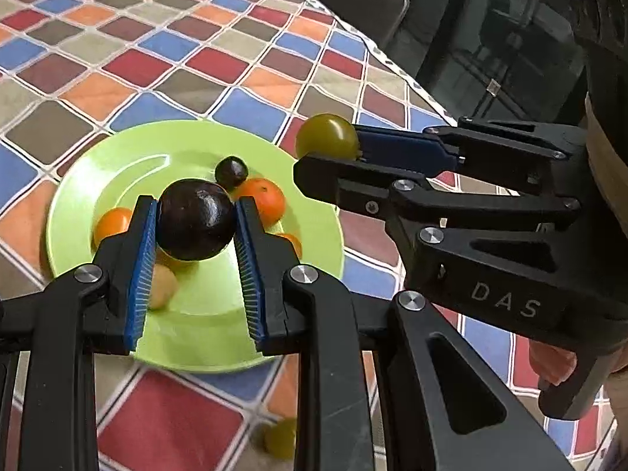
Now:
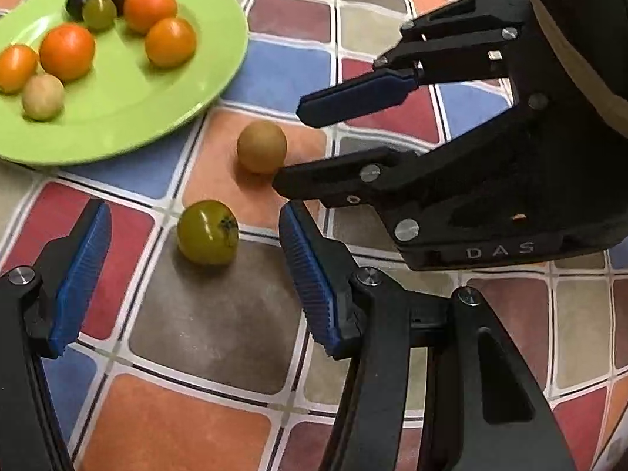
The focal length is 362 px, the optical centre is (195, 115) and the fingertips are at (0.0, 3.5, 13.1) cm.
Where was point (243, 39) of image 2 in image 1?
[339, 253]
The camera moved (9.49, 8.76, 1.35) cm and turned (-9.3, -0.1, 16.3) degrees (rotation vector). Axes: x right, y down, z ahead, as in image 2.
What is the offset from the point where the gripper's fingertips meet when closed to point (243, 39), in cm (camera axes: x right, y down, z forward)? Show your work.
Same point in image 1: (339, 253)
Lens distortion: too large to triangulate
Depth ≈ 23.0 cm
Right of the camera = (x - centre x) × depth / focal length = (243 - 195) × 23.0 / 362 = 3.0 cm
Down from the camera = (y - centre y) × depth / focal length = (39 - 115) × 23.0 / 362 = -4.8 cm
Offset = (right, down, depth) - fingertips = (3.0, -4.8, 23.0) - (0.0, 3.5, 13.1) = (3.0, -8.3, 9.9) cm
Between the fingers? no
